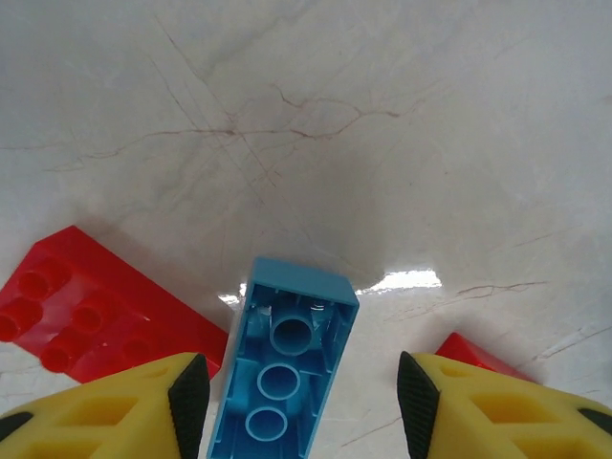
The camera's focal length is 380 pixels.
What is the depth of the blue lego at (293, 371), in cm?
11.2
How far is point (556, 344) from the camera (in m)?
0.14
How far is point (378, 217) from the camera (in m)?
0.12
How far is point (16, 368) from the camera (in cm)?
13.1
